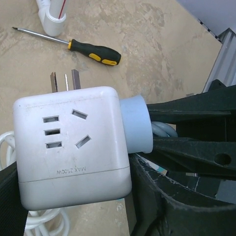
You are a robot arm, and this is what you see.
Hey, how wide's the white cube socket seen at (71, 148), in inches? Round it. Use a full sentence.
To fit around the white cube socket seen at (71, 148), the fingers should spread 2 inches.
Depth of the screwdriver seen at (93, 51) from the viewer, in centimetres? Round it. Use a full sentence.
The screwdriver seen at (93, 51) sits 38 centimetres from the camera.
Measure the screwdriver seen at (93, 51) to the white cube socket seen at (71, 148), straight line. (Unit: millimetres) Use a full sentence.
Between the screwdriver seen at (93, 51) and the white cube socket seen at (71, 148), the distance is 312 millimetres.
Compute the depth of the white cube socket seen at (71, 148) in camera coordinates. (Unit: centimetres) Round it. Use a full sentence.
In this image, the depth of the white cube socket seen at (71, 148) is roughly 10 centimetres.
